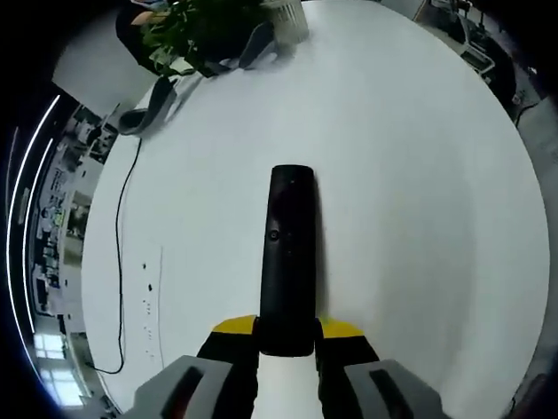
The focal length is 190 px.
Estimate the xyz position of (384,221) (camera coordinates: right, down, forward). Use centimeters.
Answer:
(8.8, 0.9, 13.9)

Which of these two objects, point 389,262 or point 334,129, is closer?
point 389,262

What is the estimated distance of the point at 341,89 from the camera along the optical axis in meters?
0.201

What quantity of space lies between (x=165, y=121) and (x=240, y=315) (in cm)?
41.5

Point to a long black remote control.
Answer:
(286, 253)

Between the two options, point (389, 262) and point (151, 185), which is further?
point (151, 185)

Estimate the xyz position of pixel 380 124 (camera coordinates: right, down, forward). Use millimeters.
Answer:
(107, -94, 168)

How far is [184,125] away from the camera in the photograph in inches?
11.39

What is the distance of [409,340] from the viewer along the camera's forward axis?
0.099 meters

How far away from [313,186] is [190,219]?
148 mm

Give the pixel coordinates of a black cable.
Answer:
[119,254]

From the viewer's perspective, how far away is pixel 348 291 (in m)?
0.132

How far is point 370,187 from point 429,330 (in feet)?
0.464

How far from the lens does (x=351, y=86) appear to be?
0.648 ft

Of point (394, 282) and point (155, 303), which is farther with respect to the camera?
point (155, 303)

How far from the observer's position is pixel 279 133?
8.01 inches

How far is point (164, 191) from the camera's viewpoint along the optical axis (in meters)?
0.246

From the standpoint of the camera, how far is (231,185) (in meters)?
0.201

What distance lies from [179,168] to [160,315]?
21.1 centimetres

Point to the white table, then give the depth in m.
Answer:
(412, 200), 0.135 m
